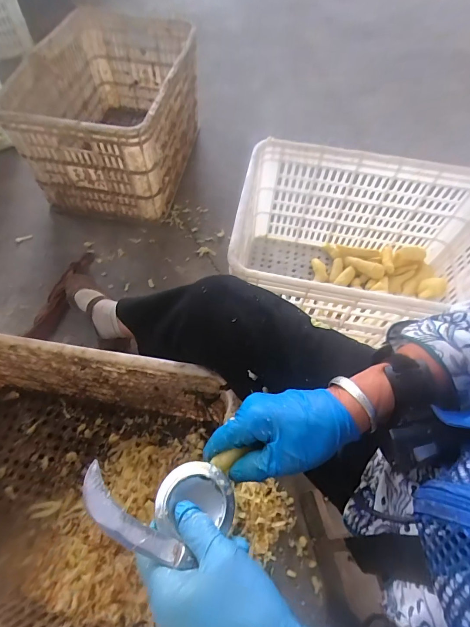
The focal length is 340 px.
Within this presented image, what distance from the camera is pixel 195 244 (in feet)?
2.974

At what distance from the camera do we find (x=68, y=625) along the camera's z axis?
1.559 ft

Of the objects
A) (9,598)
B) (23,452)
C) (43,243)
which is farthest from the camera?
(43,243)

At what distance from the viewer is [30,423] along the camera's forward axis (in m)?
0.672

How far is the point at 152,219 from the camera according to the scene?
912mm

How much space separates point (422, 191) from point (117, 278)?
0.741 meters

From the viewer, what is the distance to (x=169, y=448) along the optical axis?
65.9 cm

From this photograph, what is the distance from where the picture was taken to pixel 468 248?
0.766 metres

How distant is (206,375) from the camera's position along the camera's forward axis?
1.499 ft

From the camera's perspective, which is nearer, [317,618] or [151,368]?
[151,368]

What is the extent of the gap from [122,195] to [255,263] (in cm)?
38.1

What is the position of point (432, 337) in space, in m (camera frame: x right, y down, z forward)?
(0.181, 0.022, 0.311)

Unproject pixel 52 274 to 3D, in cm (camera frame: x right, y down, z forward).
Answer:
(-46.1, -9.7, 85.1)

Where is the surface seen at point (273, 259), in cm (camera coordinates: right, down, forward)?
(10.3, -14.3, 89.8)

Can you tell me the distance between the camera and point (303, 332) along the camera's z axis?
0.406m

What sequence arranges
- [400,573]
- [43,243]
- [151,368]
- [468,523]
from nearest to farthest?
[468,523] → [400,573] → [151,368] → [43,243]

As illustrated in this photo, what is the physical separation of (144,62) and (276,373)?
1.136m

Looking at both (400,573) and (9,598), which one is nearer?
(400,573)

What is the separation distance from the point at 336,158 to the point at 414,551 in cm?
67.8

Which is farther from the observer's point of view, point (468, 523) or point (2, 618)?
point (2, 618)

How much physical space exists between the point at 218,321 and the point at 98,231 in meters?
0.667

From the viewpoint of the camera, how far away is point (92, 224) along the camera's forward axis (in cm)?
95.2

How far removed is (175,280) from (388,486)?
65.4 cm
